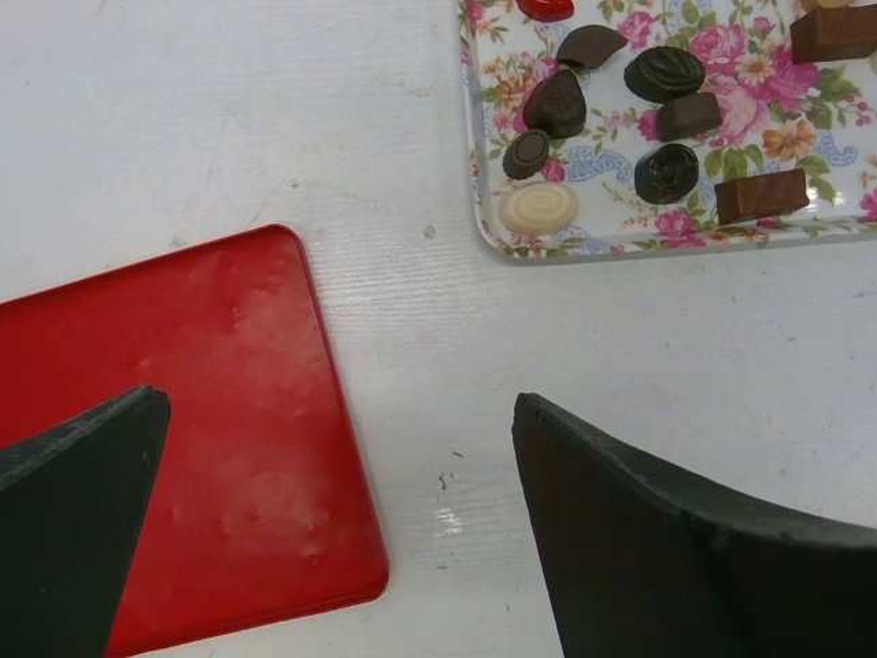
> Which way would a fan aimed from the chocolate @ 765,195 at the shallow red plastic lid @ 196,322 push the air, right or left as seen by the camera?
Left.
> Suppose the chocolate @ 765,195 was accidentally set down in the shallow red plastic lid @ 196,322's spot. To return it, should it go left or right in this view?
Right.
